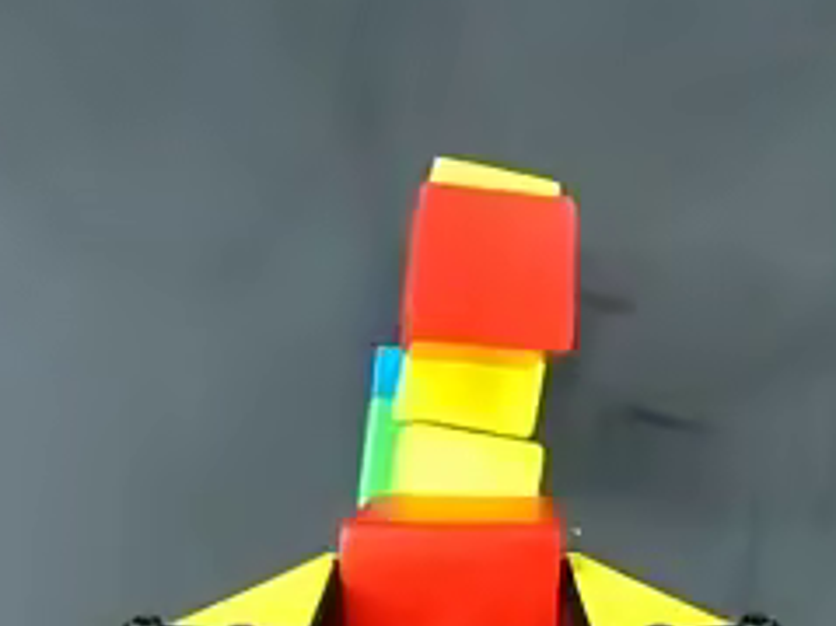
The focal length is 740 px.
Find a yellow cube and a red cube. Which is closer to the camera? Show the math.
Yellow cube: pixel (473, 389), depth ≈ 16.0 cm
Red cube: pixel (491, 253), depth ≈ 13.5 cm
Comparison: 13.5 < 16.0
Closer: red cube
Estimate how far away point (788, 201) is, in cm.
27.9
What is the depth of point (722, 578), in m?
0.246
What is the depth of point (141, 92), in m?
0.252
